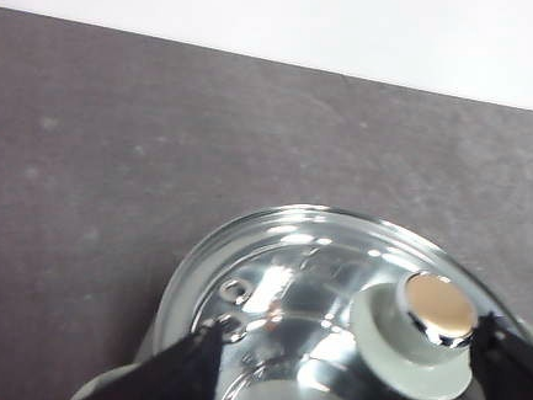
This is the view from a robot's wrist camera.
1. Using a camera frame where z increases straight out from the lens, is the z value of the knob at x=436, y=319 larger than that of the lid at x=303, y=335?
a) no b) yes
a)
2. Sorting items by how far they are from the camera, farthest first, does the knob at x=436, y=319 come after the lid at x=303, y=335?
a) no b) yes
b)
3. A person stands opposite the camera, facing it. Is 'reach right from the knob at x=436, y=319' the right advice for getting the lid at x=303, y=335?
a) yes b) no
a)
4. Imagine looking back at the camera from the far side of the scene. Would the lid at x=303, y=335 be on your left or right compared to the knob at x=436, y=319?
a) left b) right
b)
